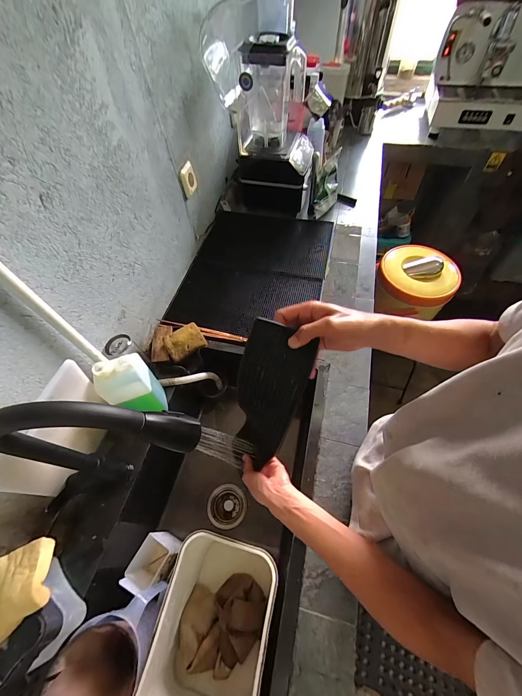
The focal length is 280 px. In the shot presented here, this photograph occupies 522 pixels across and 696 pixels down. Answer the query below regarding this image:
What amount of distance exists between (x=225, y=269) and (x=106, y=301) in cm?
44.1

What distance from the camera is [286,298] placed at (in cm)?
89.7

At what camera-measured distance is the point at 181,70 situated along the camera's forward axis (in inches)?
29.75

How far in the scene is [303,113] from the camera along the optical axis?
3.734 ft

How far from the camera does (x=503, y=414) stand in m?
0.29

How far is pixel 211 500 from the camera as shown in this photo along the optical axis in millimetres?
774

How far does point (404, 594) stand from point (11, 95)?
838 mm

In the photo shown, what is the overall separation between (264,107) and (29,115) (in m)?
0.80

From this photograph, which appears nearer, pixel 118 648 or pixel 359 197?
pixel 118 648

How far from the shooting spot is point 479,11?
118.7 centimetres

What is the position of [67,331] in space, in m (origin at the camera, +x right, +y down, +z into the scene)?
(-0.347, -0.030, 0.505)

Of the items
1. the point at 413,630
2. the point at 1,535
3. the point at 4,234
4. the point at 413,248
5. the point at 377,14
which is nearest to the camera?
the point at 413,630

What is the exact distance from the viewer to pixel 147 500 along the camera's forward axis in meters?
0.78

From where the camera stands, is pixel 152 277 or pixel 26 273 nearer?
pixel 26 273

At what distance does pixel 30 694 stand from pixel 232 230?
1223mm

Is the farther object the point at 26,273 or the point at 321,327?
the point at 26,273

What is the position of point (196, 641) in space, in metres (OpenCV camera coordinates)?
(-0.134, 0.608, 0.585)

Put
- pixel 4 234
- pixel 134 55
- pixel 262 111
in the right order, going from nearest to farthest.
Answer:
1. pixel 4 234
2. pixel 134 55
3. pixel 262 111

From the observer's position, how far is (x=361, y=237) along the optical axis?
103.4 cm

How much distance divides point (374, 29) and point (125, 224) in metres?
1.71

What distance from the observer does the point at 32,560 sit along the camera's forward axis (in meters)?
0.44

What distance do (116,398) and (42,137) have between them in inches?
17.49

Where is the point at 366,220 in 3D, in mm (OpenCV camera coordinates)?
(579, -700, 1548)
